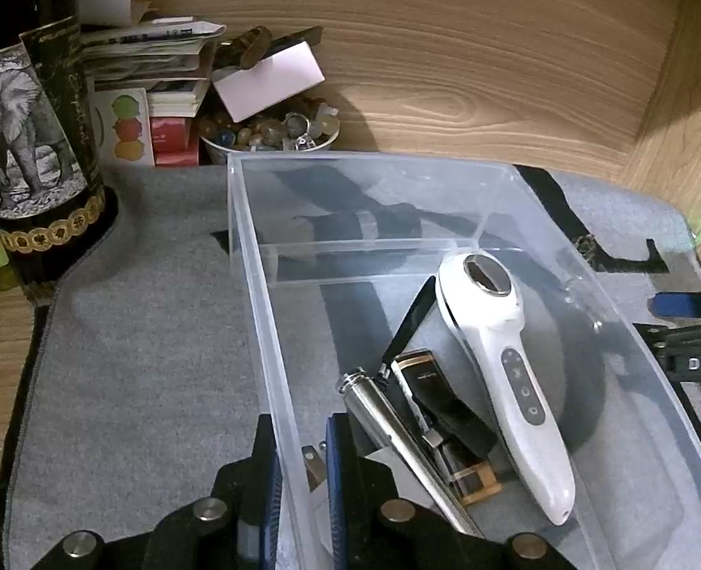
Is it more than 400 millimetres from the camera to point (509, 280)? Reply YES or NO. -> NO.
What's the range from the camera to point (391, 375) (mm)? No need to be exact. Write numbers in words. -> One hundred ninety-nine millimetres.
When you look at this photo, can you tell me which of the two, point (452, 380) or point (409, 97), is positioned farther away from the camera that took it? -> Point (409, 97).
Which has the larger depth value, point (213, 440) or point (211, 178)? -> Point (211, 178).
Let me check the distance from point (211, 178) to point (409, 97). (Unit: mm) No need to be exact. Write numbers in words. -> Two hundred twenty-one millimetres.
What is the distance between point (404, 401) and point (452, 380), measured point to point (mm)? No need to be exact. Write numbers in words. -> Thirty-seven millimetres.
